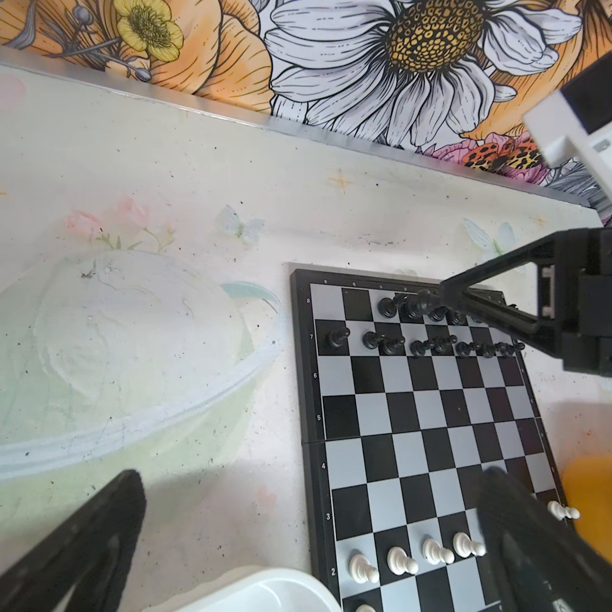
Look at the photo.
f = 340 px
After a forward step of 8 centimetres, would the gripper's fingertips sit beyond the board @ 408,424?
[A] No
[B] Yes
Answer: A
Moving right, would the board @ 408,424 be retreating from the gripper?
[A] Yes
[B] No
Answer: A
Is the gripper on the left-hand side of the end white pawn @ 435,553?
[A] No
[B] Yes
Answer: B
In the wrist camera image, which vertical direction is the end white pawn from the board @ 408,424? Select down or up.
[A] down
[B] up
Answer: A
